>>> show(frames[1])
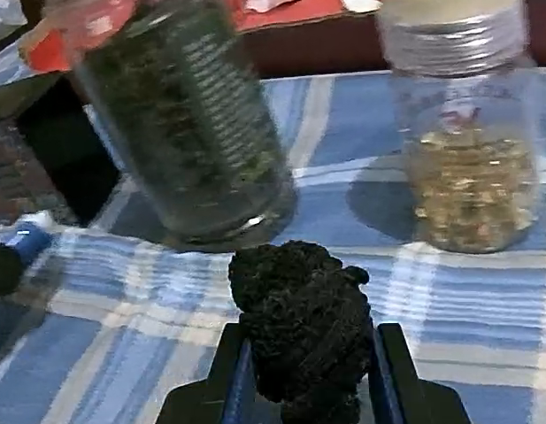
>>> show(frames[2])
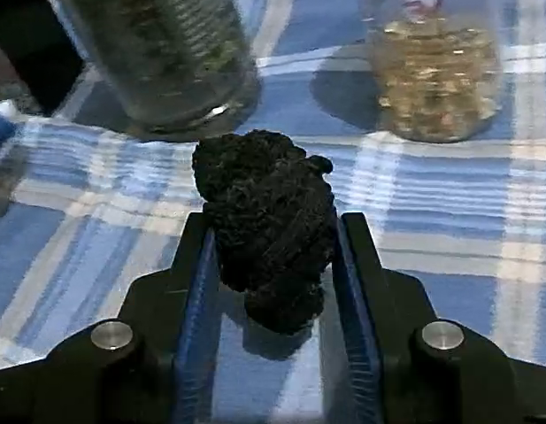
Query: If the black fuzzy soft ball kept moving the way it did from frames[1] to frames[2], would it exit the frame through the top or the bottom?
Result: the top
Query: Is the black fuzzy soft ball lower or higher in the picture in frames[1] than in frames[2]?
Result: lower
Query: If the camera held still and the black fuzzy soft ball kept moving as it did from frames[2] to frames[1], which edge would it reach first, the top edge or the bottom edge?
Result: the bottom edge
